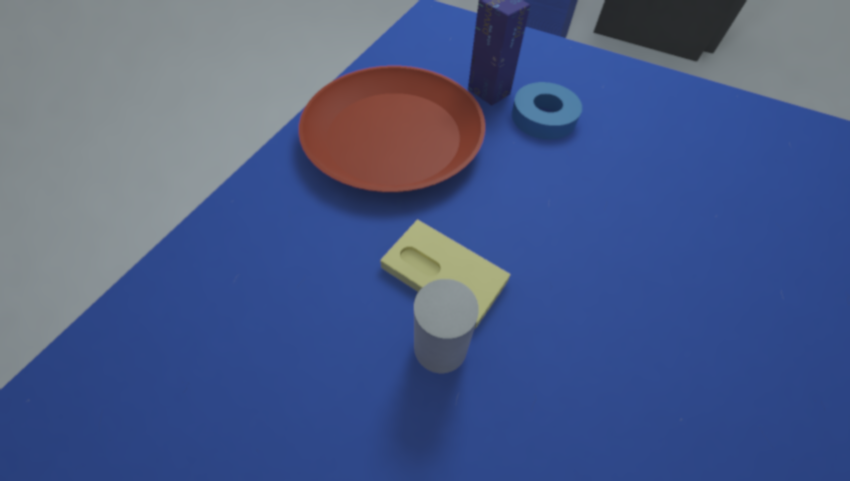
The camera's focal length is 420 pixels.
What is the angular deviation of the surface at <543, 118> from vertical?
approximately 88 deg

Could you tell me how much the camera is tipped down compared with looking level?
approximately 56 deg

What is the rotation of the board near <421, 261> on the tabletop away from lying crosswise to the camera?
approximately 36 deg

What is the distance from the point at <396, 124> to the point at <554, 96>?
approximately 175 millimeters

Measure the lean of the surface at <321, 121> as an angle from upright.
approximately 51 deg

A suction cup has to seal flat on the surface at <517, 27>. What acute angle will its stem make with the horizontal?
approximately 0 deg

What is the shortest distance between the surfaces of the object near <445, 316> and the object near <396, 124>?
approximately 118 millimeters

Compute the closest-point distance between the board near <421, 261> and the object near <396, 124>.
approximately 28 millimeters

